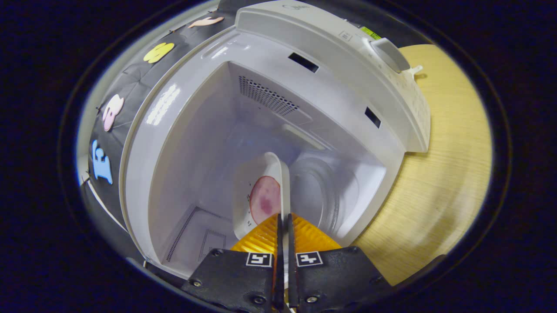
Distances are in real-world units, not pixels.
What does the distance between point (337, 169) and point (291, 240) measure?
13.8 centimetres

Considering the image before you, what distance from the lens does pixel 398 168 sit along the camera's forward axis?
11.5 cm

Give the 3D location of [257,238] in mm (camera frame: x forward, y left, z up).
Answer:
(88, 17, -68)

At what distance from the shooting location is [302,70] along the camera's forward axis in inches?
2.96

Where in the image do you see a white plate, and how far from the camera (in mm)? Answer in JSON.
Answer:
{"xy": [243, 191], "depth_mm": 220}

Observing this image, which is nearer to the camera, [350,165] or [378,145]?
[378,145]

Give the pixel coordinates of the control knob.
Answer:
[389, 54]

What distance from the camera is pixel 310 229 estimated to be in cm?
10.1

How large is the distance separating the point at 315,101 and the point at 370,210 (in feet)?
0.441

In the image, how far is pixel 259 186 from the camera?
19.8 cm

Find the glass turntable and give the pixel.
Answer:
[318, 196]

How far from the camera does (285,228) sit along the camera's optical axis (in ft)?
0.372

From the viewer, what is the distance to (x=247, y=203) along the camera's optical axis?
213 mm

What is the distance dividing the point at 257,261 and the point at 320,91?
12.5 cm

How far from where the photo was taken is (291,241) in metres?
0.082

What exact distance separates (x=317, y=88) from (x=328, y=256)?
118 mm

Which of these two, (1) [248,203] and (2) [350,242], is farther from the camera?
(1) [248,203]

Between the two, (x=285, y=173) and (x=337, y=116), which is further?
(x=285, y=173)

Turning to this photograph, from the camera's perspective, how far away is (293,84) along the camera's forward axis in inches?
3.08

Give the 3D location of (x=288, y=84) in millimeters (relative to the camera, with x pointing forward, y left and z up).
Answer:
(78, -5, 55)
